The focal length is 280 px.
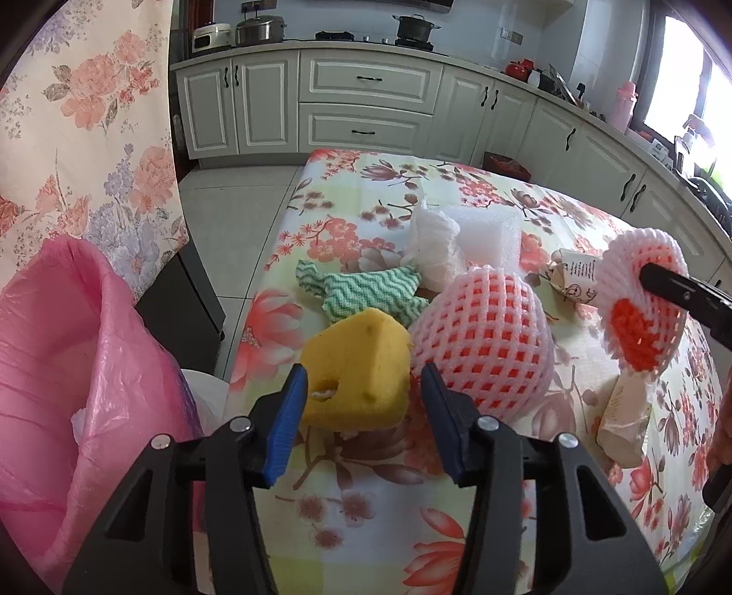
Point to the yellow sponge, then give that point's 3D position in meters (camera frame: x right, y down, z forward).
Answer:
(359, 366), at (-0.002, 0.026, 0.113)

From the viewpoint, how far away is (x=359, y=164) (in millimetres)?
344

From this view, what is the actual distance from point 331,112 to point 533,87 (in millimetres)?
1159

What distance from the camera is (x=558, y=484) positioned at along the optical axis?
49 mm

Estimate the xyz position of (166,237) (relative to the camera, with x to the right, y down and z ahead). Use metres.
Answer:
(-0.374, -0.121, 0.429)

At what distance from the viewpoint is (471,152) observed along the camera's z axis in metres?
1.421

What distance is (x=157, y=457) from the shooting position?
0.054m

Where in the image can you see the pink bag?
(60, 357)

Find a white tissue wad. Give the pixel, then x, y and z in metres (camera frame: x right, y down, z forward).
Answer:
[433,250], at (0.047, -0.035, 0.186)

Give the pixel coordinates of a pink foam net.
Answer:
[485, 339]

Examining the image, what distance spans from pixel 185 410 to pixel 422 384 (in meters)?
0.163

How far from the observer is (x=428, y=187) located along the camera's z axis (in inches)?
12.70

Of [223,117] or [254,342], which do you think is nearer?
[254,342]

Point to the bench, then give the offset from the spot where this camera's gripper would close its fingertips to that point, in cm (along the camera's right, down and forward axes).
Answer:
(572, 220), offset (32.9, -16.3, 21.2)

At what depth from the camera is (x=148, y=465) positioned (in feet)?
0.164

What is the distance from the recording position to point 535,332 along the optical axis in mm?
122

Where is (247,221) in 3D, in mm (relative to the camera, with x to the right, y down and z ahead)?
(-540, -369, 1191)

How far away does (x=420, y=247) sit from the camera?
0.627ft

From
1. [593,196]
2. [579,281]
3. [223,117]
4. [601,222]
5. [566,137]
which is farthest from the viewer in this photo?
[223,117]

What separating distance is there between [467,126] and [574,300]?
151.0 centimetres

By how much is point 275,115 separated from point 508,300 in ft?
5.348

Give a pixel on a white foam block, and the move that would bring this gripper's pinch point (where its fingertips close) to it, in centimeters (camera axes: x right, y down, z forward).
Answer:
(490, 229), offset (9.4, -8.8, 6.1)

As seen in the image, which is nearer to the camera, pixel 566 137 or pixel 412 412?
pixel 412 412
